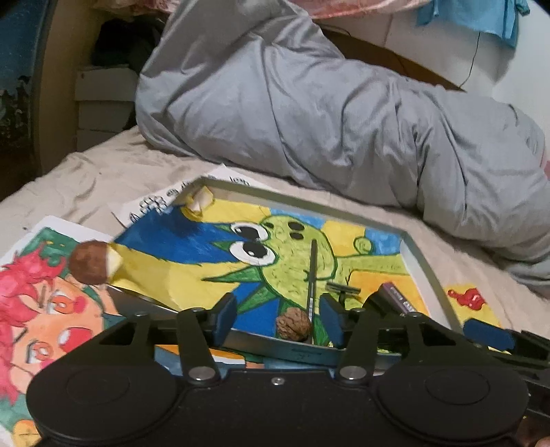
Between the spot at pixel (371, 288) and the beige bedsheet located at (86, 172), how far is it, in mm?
508 millimeters
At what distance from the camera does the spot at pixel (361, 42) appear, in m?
0.90 meters
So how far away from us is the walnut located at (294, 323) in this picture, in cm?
21 centimeters
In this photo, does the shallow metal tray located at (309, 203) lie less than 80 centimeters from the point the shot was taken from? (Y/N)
Y
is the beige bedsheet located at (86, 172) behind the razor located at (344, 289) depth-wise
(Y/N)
Y
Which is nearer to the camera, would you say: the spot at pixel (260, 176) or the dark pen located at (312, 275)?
The dark pen located at (312, 275)
